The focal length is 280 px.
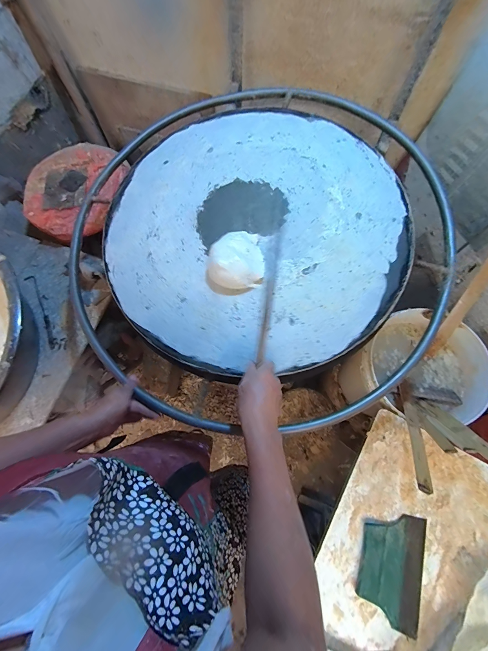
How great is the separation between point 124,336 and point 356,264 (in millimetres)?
1181

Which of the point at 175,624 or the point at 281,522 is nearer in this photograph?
the point at 175,624

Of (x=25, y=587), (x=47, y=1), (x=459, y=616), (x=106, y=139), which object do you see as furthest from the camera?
(x=106, y=139)

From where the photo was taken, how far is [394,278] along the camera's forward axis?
54.4 cm

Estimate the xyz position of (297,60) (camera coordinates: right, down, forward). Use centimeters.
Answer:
(14.4, -71.5, 76.1)

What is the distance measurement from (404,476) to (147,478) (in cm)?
56.9

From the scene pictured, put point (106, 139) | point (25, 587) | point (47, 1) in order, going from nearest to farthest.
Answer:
point (25, 587) < point (47, 1) < point (106, 139)

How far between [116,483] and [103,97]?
4.254ft

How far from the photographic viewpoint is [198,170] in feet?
2.091

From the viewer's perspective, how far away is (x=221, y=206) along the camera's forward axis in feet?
1.983

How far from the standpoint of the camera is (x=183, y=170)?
2.118ft

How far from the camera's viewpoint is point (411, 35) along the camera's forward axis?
62.5 cm

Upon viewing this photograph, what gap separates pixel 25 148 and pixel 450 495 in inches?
60.72

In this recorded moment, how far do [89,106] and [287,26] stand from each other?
2.514 ft

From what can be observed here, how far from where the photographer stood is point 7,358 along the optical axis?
57.0 cm

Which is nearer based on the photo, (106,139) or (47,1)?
(47,1)

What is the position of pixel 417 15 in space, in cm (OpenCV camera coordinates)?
(36.8, -65.4, 59.5)

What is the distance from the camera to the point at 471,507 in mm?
589

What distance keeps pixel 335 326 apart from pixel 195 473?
352 millimetres

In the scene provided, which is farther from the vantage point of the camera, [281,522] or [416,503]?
[416,503]

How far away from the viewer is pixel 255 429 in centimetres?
39.7

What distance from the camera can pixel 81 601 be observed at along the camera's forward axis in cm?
18.8

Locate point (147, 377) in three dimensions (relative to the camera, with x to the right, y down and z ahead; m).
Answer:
(-0.422, 0.230, 1.235)
